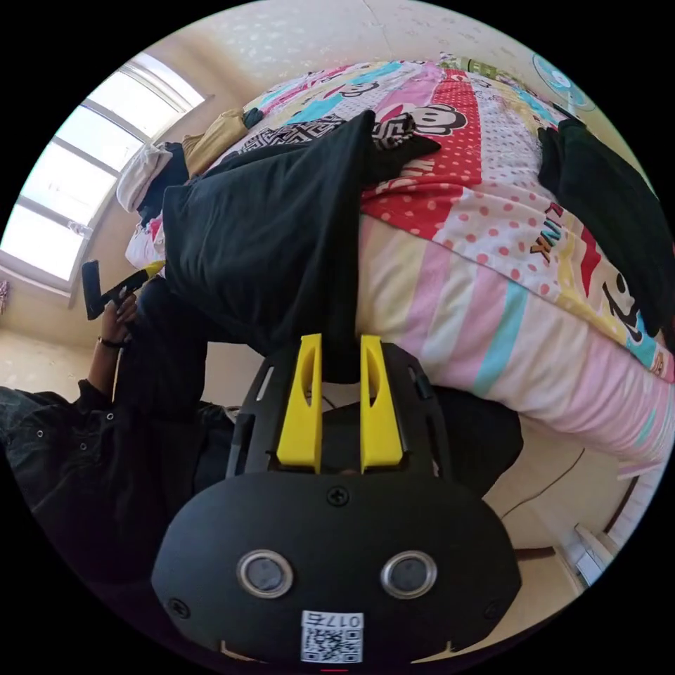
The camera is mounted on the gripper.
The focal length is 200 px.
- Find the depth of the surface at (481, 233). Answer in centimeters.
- 11.6 cm
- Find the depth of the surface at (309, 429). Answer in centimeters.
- 6.7 cm
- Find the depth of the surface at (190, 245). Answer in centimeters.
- 24.5 cm
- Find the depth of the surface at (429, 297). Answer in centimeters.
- 13.4 cm
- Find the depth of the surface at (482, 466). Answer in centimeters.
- 13.5 cm
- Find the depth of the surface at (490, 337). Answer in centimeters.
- 11.9 cm
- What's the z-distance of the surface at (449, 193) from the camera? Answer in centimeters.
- 11.6 cm
